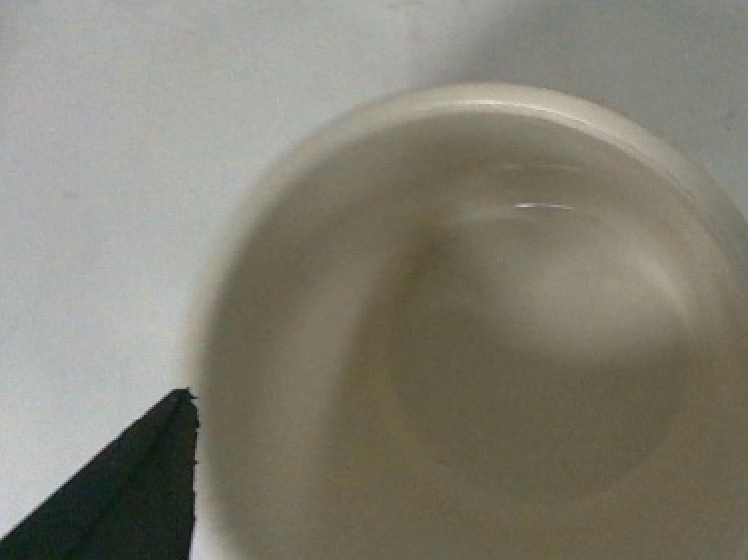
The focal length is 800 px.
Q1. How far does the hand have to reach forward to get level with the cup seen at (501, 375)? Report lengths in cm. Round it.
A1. 7 centimeters

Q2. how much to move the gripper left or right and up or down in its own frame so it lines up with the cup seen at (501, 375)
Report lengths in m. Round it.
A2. right 0.01 meters; down 0.06 meters

